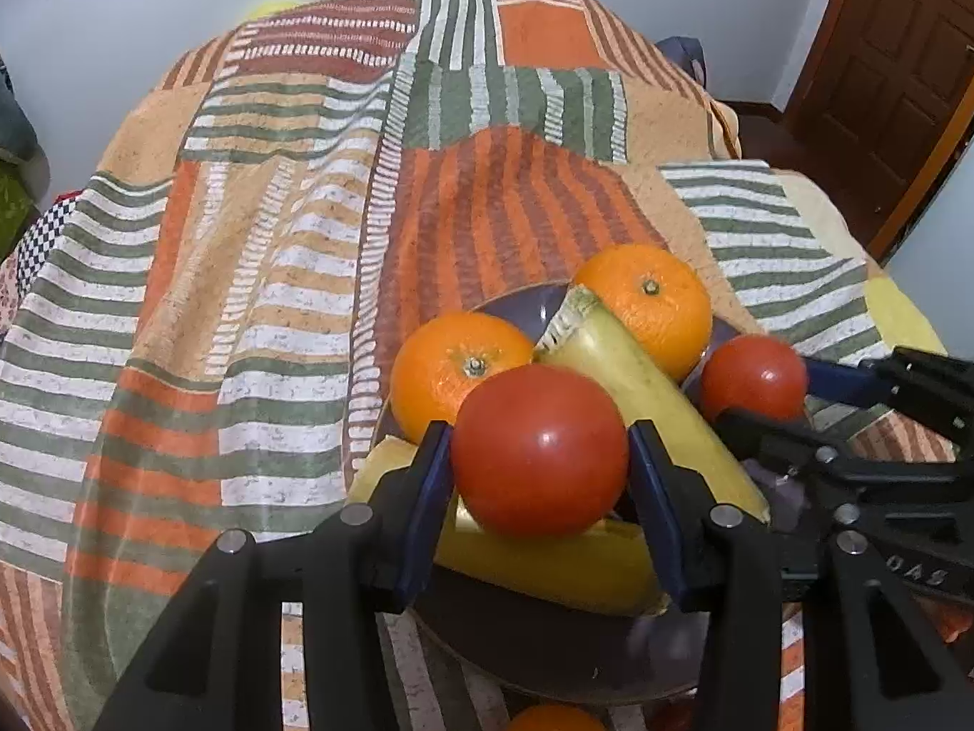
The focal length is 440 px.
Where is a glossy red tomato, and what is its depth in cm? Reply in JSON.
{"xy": [541, 457], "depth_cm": 9.4}
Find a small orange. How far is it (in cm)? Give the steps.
Location: (648, 286)
Edges: (607, 249), (705, 347)
Size in pixels = √((705 − 607)² + (347 − 249)²) = 139 px
Real size ≈ 5.9 cm
Depth = focal length × real size / size in pixels = 440 × 5.9 / 139 = 18.7 cm
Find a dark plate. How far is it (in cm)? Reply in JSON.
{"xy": [536, 647], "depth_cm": 12.3}
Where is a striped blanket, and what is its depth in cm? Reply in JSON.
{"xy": [358, 167], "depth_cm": 25.4}
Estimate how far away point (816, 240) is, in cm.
31.0
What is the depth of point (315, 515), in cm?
14.9
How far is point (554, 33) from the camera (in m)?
0.427
